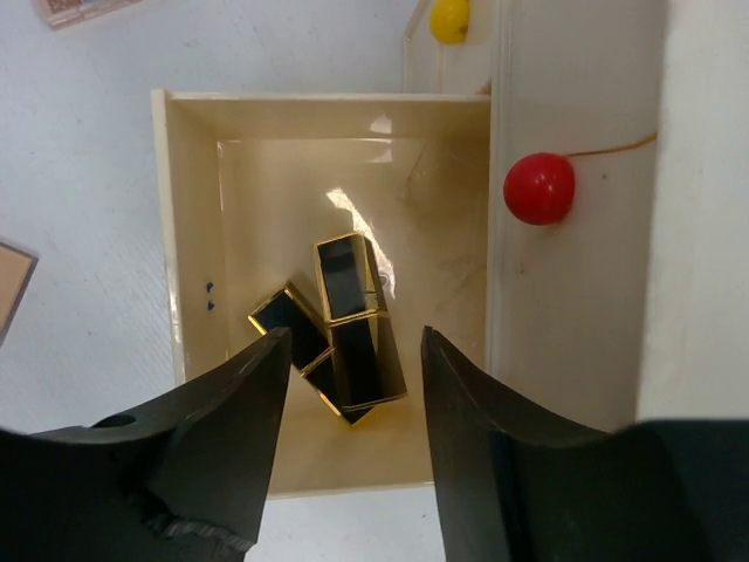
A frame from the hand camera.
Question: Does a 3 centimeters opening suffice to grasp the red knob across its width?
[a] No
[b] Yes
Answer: b

